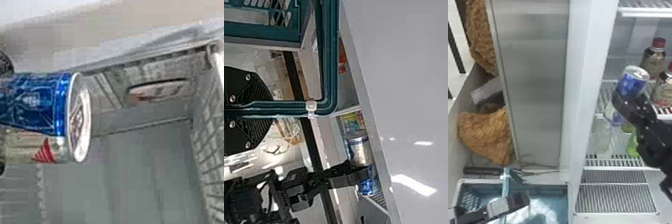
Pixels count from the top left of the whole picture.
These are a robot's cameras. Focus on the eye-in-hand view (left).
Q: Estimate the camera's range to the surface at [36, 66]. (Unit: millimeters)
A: 264
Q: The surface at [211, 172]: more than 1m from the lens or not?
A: Nope
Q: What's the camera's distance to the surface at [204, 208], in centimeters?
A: 53.0
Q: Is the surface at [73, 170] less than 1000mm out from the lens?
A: Yep
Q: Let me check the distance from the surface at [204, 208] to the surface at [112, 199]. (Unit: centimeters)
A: 15.6
